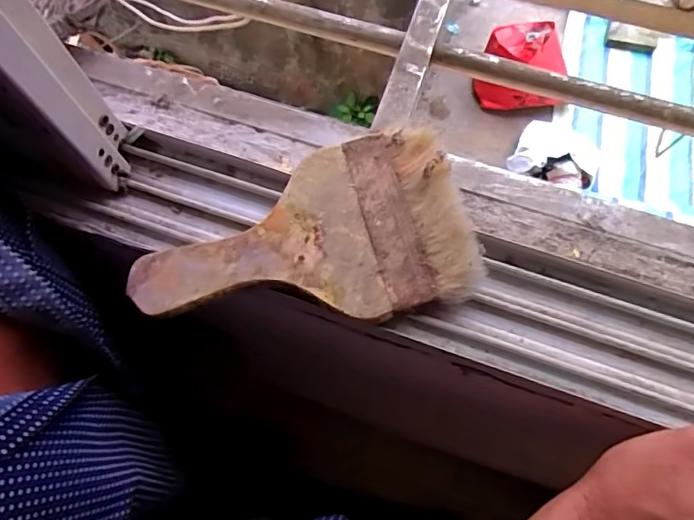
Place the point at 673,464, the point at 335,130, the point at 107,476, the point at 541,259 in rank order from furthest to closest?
the point at 335,130
the point at 541,259
the point at 107,476
the point at 673,464

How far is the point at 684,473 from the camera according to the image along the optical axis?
23.1cm

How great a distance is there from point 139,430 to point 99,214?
5.79 inches

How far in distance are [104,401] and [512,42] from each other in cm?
211.4

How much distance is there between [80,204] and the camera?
0.33m

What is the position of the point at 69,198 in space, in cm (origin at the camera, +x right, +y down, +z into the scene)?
(-18.0, -4.0, 33.4)

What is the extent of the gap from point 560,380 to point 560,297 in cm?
5.2

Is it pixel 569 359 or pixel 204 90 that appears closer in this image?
pixel 569 359

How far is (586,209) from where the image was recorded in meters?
0.33

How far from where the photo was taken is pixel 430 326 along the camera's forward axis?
0.992 feet

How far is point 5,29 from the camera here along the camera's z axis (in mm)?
228

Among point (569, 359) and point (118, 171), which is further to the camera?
point (118, 171)

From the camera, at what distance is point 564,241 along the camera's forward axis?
325 mm

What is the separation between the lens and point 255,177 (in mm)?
345

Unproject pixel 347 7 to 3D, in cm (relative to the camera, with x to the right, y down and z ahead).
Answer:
(0.1, -80.0, 162.5)

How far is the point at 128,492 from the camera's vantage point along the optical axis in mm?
294

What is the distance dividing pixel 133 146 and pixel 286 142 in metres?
0.10

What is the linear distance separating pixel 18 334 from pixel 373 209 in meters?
0.20

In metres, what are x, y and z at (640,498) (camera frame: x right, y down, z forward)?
(0.136, 0.111, 0.238)

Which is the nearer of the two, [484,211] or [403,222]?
[403,222]

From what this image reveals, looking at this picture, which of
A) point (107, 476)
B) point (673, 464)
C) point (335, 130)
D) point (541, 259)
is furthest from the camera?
point (335, 130)

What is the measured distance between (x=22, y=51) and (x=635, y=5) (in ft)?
1.37

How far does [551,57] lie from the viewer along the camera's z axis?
203.1cm
